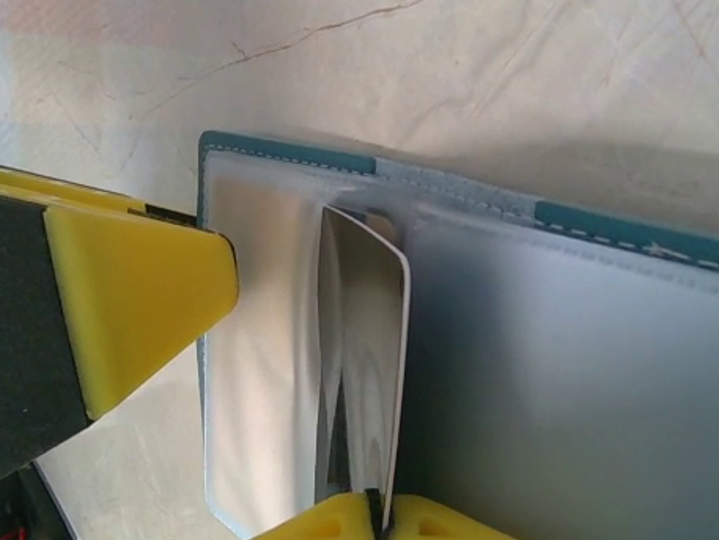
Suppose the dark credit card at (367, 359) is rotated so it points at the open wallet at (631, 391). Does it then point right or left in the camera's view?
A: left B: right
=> B
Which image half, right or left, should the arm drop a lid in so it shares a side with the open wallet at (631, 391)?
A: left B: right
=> B
